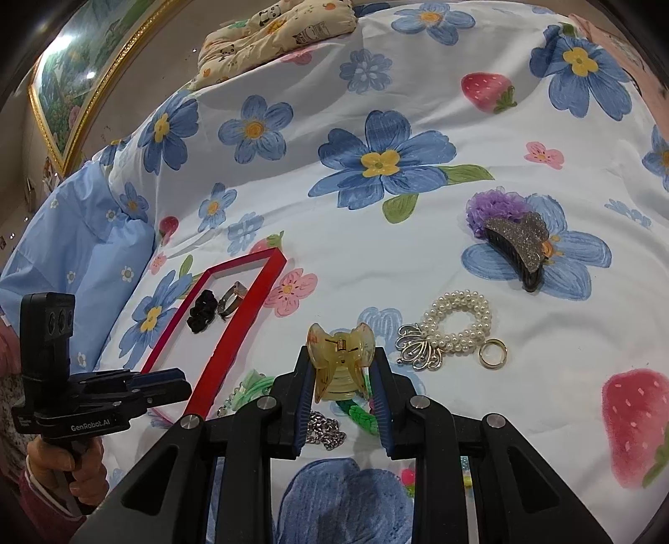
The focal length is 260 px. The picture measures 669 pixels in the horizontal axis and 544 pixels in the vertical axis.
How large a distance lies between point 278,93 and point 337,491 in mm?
640

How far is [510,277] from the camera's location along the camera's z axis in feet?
0.67

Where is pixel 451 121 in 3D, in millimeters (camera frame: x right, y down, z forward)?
(217, -321, 392)

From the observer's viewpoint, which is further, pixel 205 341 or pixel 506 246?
pixel 205 341

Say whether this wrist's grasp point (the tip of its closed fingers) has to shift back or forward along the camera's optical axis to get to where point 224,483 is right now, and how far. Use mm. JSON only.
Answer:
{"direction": "back", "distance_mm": 86}

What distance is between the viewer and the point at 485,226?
9.52 inches

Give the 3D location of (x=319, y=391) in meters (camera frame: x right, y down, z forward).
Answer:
(-0.011, 0.054, 0.127)

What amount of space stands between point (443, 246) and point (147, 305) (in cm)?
67.4

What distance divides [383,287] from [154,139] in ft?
2.39

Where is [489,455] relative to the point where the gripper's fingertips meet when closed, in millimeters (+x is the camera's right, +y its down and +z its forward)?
(42, 12, -77)

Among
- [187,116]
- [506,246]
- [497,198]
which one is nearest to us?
[506,246]

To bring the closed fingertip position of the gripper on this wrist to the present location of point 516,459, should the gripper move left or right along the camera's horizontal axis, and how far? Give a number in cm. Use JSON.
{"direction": "right", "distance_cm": 5.0}

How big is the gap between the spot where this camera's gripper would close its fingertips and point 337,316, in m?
0.14

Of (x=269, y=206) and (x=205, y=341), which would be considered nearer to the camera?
(x=205, y=341)

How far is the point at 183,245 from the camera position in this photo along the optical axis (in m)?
0.61

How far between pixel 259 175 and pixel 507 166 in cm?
51.4

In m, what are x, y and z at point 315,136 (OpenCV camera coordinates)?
(-0.051, -0.316, 0.474)

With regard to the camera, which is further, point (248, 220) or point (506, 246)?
point (248, 220)

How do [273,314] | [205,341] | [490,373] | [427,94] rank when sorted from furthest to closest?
1. [427,94]
2. [205,341]
3. [273,314]
4. [490,373]

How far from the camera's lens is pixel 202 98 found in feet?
1.39

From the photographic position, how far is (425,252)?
27.2 centimetres

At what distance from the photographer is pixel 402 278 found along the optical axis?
0.857 ft

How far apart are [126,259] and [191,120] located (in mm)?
472

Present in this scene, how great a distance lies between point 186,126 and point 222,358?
0.57 meters

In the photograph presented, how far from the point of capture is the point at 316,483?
13.8cm

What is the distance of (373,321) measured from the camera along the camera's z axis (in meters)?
0.24

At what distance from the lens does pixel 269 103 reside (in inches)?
17.43
